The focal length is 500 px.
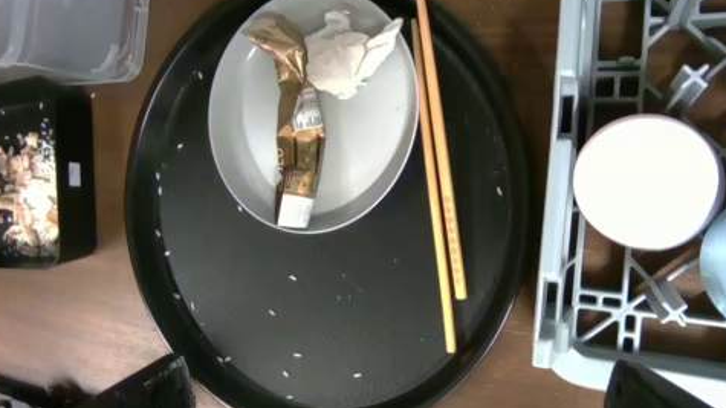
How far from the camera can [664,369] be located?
0.274m

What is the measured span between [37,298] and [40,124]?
0.622 feet

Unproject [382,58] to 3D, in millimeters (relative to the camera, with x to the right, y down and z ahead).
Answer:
(15, -107, 366)

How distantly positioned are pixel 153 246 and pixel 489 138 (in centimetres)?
32.5

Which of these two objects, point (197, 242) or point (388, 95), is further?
point (197, 242)

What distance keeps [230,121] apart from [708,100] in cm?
35.1

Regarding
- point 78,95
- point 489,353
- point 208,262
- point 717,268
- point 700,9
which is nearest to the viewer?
point 717,268

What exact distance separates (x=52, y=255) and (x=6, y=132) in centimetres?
16.2

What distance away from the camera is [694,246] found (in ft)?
0.920

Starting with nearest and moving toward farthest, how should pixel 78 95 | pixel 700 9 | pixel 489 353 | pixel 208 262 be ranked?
pixel 700 9
pixel 489 353
pixel 208 262
pixel 78 95

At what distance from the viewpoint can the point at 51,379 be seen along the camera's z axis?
548 millimetres

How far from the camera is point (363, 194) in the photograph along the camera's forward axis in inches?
15.00

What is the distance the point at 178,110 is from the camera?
18.32 inches

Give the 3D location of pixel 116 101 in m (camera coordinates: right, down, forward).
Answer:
(-0.244, -0.102, 0.506)

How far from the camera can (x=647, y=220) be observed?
0.212 meters

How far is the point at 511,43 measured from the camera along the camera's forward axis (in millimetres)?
338

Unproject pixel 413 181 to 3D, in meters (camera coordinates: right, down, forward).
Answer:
(0.038, -0.017, 0.366)

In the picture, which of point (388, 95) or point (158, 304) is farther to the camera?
point (158, 304)

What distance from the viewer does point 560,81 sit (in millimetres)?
230

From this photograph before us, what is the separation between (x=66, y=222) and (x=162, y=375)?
18.63 inches

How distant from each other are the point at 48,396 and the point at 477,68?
0.558 meters

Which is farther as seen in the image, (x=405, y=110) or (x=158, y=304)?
(x=158, y=304)

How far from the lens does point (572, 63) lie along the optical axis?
228 millimetres
